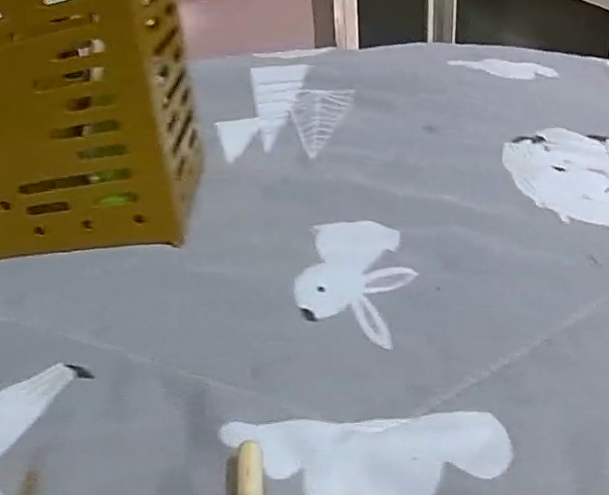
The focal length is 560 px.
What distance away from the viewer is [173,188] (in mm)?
217

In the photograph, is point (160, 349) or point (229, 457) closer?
point (229, 457)

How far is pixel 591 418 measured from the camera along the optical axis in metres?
0.15

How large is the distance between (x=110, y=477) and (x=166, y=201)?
11.2 cm

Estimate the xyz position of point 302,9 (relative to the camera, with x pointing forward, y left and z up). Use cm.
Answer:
(126.3, -0.8, 57.3)

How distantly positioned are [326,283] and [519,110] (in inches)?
7.62

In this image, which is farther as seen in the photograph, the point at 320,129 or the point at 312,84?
the point at 312,84

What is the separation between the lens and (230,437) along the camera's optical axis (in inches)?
5.88

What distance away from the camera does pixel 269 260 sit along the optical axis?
0.21 metres

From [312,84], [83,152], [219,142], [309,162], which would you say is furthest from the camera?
[312,84]

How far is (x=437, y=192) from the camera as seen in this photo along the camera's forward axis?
244 mm

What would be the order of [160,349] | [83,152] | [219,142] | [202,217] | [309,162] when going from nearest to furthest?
[160,349]
[83,152]
[202,217]
[309,162]
[219,142]

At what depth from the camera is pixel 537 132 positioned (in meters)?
0.29

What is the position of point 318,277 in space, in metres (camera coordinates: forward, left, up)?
(0.202, -0.005, -0.011)

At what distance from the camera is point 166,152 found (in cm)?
20.8

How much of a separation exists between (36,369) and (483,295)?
157 millimetres

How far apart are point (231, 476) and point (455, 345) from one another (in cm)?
8.2

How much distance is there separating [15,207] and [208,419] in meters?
0.13

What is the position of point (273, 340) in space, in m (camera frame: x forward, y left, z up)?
(0.178, 0.010, -0.030)

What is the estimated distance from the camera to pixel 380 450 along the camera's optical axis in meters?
0.14

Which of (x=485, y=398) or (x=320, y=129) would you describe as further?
(x=320, y=129)

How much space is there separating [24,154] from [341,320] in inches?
5.39

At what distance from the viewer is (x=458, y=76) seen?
349 mm
